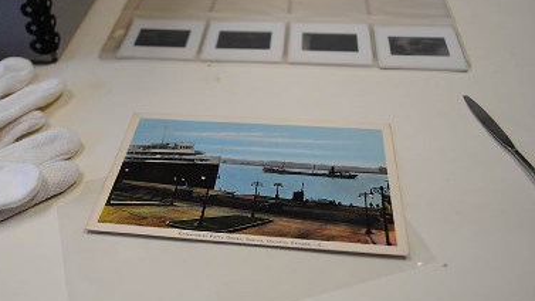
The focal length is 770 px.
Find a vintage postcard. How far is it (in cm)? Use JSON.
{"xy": [256, 183], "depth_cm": 37.2}
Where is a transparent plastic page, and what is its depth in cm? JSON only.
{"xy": [192, 278], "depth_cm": 33.2}
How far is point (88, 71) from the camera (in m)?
0.467
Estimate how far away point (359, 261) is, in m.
0.333
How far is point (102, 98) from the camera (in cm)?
44.0
